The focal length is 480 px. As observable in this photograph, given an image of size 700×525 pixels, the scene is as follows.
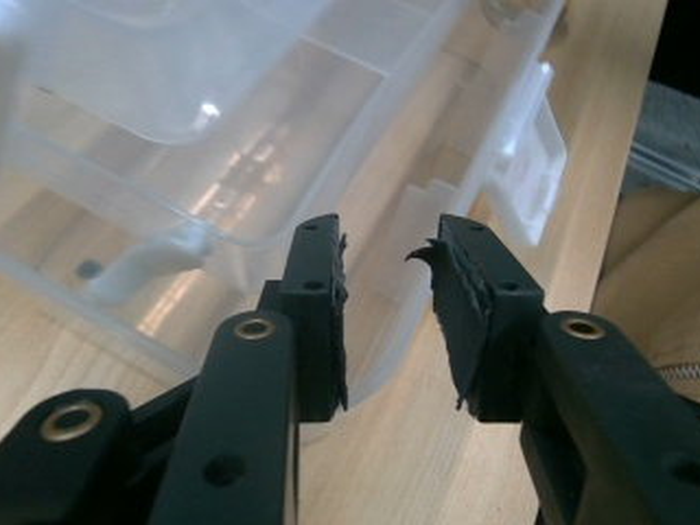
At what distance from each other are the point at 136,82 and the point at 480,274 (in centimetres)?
29.9

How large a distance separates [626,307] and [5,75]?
1.352 feet

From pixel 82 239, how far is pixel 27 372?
0.07 metres

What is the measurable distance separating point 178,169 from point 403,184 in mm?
137

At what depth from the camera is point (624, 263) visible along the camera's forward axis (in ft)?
0.99

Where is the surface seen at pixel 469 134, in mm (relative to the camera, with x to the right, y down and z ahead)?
(82, -88, 325)

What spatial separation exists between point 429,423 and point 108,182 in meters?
0.22

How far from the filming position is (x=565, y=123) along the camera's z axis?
344mm

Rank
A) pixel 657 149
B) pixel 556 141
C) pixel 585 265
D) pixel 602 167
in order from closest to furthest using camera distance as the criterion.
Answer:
pixel 556 141
pixel 585 265
pixel 602 167
pixel 657 149

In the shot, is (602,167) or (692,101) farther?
(692,101)

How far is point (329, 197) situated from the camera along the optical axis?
28.6 centimetres

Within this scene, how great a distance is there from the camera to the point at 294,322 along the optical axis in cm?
8.3

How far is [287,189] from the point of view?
286mm

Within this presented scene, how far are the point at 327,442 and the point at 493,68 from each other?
29.7 cm

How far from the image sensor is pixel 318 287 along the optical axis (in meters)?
0.09

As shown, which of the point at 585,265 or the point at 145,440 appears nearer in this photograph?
the point at 145,440

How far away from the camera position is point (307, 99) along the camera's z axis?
1.057 feet

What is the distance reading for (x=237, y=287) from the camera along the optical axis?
0.25m

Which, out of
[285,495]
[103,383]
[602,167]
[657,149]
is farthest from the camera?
[657,149]

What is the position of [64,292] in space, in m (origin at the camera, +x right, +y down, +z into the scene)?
(-0.145, 0.015, 0.241)

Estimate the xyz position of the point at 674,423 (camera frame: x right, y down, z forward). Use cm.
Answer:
(3.9, 1.9, 5.6)

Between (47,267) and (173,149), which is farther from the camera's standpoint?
(173,149)

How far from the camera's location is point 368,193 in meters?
0.29
